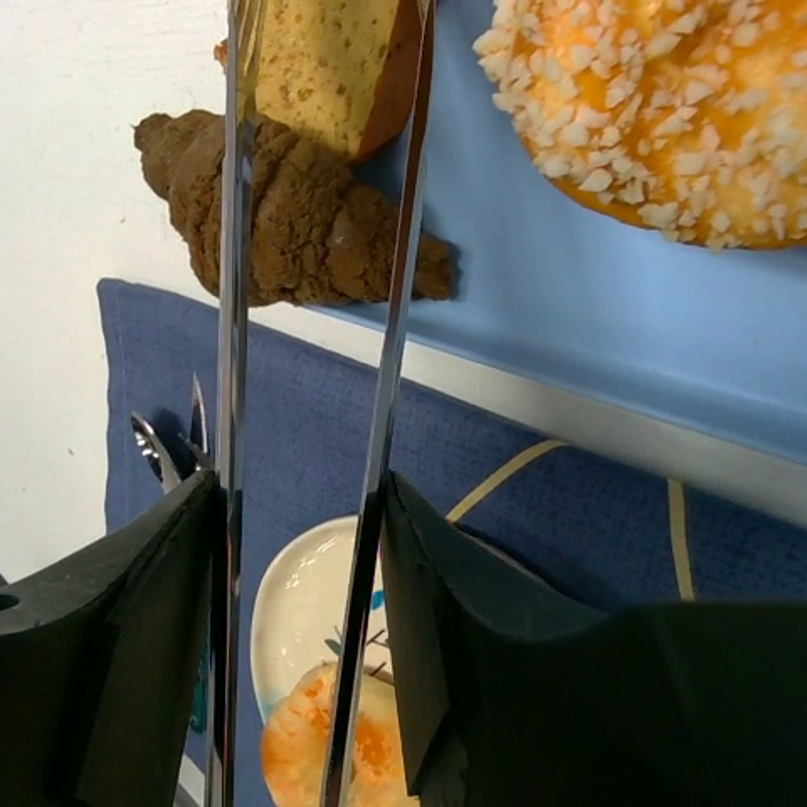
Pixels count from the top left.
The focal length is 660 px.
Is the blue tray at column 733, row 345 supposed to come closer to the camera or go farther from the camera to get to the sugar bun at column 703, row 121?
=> closer
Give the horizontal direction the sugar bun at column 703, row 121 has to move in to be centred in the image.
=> left
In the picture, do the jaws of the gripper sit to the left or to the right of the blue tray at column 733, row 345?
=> left
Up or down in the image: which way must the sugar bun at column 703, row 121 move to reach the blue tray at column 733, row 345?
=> down
